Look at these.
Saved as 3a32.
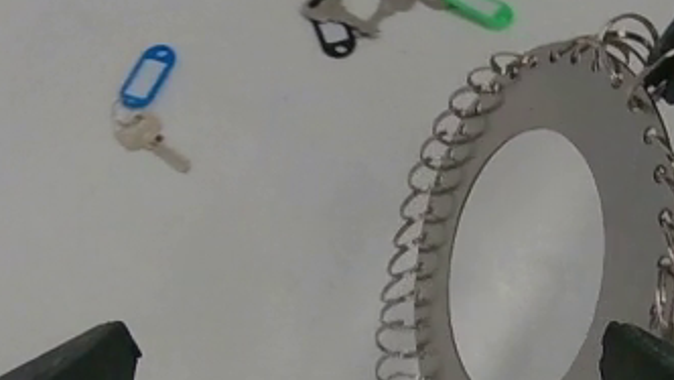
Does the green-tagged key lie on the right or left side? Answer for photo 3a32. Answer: right
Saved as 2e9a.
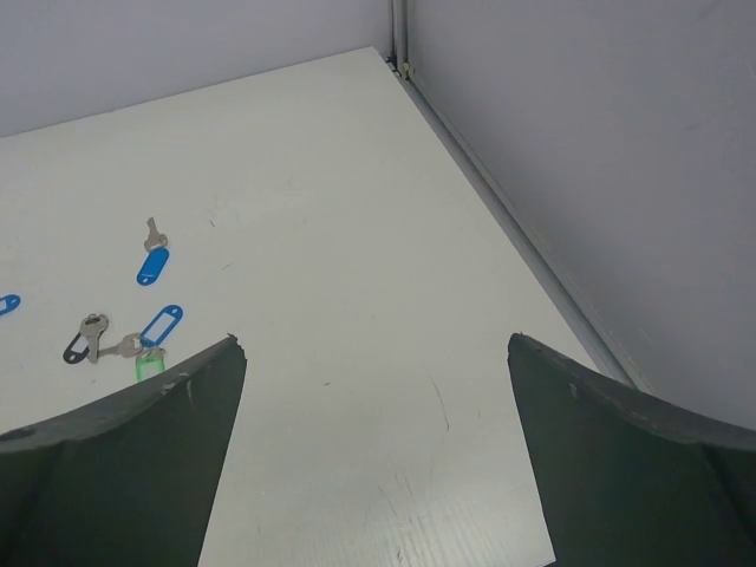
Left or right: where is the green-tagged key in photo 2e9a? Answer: left
